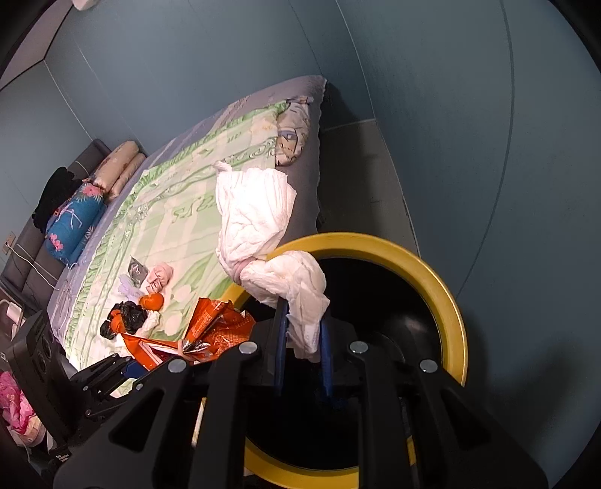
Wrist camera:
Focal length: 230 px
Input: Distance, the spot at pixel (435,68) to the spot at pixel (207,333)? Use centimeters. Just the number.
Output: 43.6
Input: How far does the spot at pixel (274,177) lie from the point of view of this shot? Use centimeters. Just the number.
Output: 13.2
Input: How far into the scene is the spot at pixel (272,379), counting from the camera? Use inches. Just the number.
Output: 2.7
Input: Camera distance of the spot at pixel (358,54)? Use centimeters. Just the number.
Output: 109.3
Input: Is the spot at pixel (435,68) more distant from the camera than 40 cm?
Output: No.
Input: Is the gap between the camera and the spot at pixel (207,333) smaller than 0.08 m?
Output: No.
